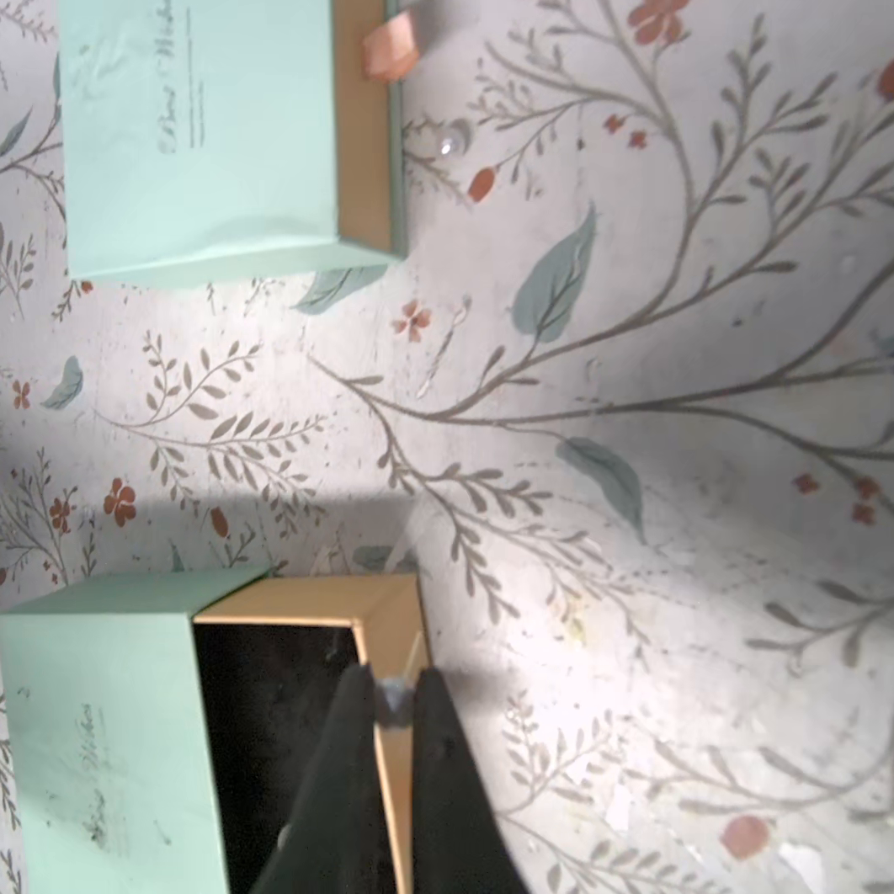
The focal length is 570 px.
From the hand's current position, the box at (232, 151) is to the left.
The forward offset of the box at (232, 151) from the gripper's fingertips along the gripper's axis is 81mm.
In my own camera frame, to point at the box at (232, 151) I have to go up.
